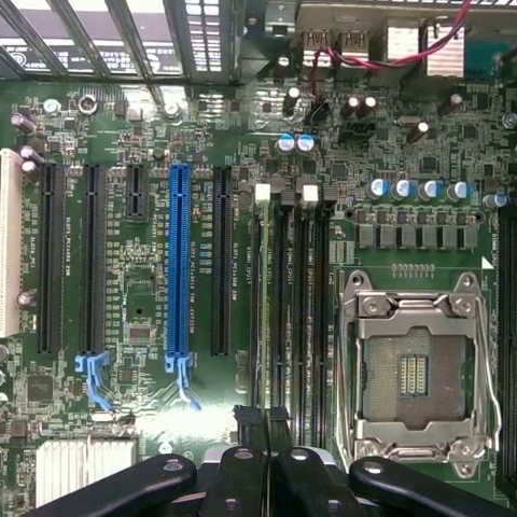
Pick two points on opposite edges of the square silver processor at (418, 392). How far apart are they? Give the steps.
Real size ≈ 8.4 cm
Opposite edges: (417, 461), (420, 291)
Size in the image = √((420 − 417)² + (461 − 291)²) = 170 px
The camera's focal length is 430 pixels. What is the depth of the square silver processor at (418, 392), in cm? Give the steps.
Depth = focal length × real size ÷ size in the image = 430 × 8.4 ÷ 170 = 21.2 cm
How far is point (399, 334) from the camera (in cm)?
20.6
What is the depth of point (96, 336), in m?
0.204
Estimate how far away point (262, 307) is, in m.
0.207
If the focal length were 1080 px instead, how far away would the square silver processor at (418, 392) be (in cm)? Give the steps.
Depth = focal length × real size ÷ size in the image = 1080 × 8.4 ÷ 170 = 53.4 cm
